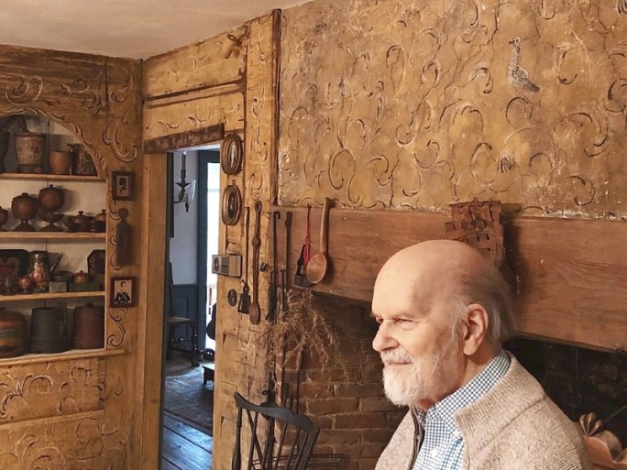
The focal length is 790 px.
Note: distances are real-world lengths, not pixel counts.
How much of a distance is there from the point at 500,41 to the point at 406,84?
40 cm

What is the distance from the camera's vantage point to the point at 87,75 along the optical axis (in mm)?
4181

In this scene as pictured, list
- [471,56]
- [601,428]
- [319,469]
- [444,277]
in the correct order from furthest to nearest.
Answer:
[319,469] > [601,428] > [471,56] > [444,277]

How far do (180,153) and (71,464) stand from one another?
4418 millimetres

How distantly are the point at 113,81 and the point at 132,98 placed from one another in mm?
131

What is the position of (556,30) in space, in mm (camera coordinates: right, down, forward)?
(598, -502, 1940)

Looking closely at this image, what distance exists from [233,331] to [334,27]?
1442mm

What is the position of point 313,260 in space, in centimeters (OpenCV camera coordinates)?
(0, 9, 276)

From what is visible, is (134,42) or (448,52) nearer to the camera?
(448,52)

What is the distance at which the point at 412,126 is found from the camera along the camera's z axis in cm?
240

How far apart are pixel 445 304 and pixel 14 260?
3.32 metres

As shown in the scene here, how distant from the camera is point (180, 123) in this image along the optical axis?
397 cm

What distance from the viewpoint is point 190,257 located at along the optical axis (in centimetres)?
810

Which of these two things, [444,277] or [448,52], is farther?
[448,52]

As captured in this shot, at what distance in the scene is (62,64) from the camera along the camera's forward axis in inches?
162

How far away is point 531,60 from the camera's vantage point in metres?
2.00

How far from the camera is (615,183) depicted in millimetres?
1776

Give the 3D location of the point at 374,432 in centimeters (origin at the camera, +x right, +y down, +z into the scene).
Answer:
(25, 80, 314)

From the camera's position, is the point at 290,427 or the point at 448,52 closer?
the point at 448,52

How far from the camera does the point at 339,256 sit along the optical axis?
8.72 ft

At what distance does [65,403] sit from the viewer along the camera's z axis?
4.17 m

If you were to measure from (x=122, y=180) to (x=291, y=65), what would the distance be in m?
1.57

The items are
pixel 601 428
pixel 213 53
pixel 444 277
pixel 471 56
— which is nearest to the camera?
pixel 444 277
